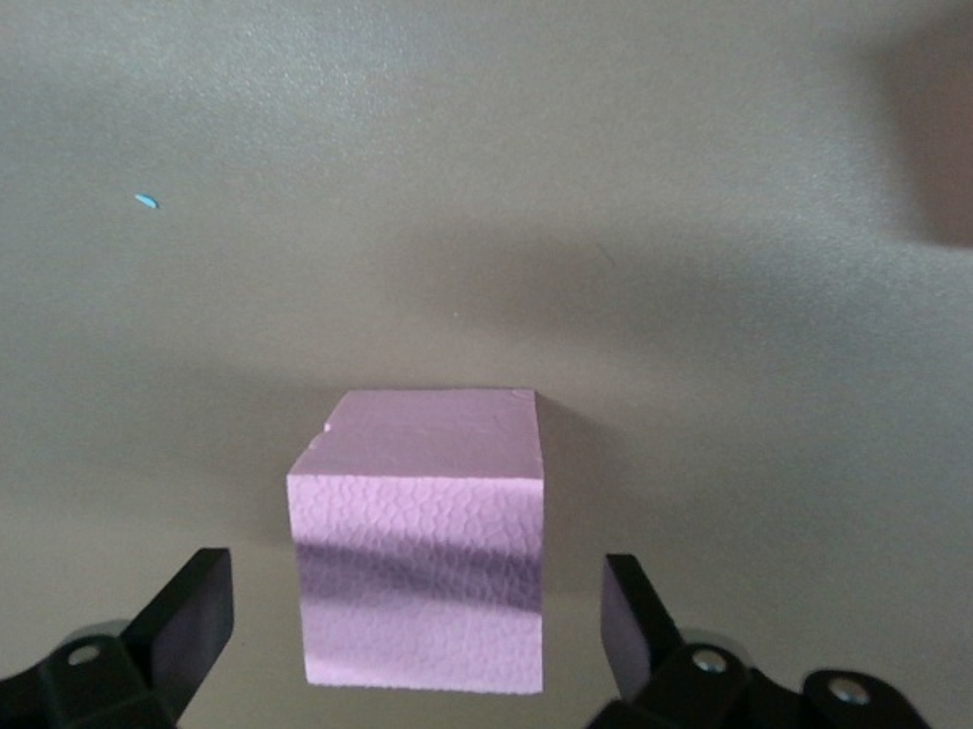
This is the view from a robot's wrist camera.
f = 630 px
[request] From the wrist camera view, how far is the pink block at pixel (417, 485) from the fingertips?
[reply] 3.5cm.
